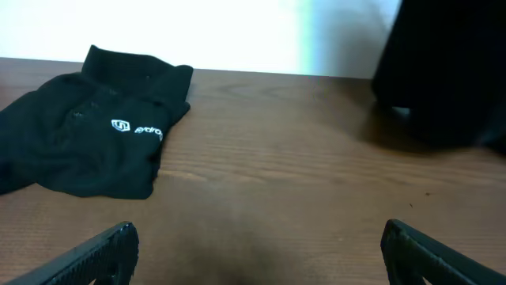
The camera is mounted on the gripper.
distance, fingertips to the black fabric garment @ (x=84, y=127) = 31.7 centimeters
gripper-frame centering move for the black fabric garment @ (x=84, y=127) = 21.6 centimeters left, 5.2 centimeters down
